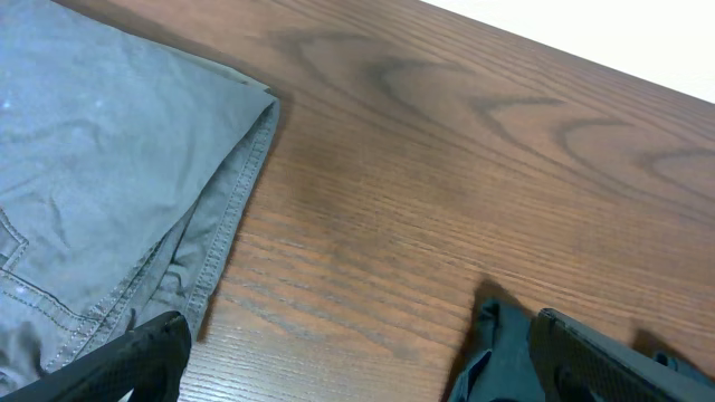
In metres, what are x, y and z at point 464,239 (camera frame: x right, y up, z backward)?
(0.095, -0.034, -0.333)

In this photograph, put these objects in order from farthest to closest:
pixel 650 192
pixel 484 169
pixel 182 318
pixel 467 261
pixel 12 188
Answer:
pixel 650 192 > pixel 484 169 > pixel 467 261 > pixel 12 188 > pixel 182 318

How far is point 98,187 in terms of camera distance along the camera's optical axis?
0.236 meters

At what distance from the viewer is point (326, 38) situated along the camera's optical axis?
34.9 centimetres

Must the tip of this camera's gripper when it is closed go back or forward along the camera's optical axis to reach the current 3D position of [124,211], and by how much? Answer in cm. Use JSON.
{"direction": "forward", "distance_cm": 13.9}

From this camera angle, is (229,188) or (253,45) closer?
(229,188)

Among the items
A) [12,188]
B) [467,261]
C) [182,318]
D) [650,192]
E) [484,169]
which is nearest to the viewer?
[182,318]

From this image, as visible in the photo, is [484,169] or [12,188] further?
[484,169]

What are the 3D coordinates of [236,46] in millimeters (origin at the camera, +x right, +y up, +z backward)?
(-113, 142, -330)

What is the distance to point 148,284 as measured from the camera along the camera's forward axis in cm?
24.0

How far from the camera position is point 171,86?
253 millimetres

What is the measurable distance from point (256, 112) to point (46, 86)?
0.142 metres

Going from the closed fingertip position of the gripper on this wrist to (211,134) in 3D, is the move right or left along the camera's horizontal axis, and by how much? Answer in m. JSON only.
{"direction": "left", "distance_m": 0.101}

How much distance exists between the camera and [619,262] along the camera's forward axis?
35.9cm

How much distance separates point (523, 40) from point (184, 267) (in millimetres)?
401

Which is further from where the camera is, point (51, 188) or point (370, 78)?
point (370, 78)

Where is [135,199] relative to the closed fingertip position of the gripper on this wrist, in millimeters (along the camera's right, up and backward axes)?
(-147, 35, -141)

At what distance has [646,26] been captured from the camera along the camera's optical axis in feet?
1.154

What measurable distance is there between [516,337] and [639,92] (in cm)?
32.0

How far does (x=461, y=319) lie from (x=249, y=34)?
0.323 metres

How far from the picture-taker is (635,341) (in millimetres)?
345

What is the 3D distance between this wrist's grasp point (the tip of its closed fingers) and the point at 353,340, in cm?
21.5

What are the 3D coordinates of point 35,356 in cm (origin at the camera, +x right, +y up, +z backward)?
(-18.9, -9.0, -20.9)

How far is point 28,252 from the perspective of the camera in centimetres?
22.3

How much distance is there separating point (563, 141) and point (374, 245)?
23.2cm

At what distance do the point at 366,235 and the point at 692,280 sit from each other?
13.62 inches

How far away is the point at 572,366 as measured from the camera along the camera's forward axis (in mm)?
77
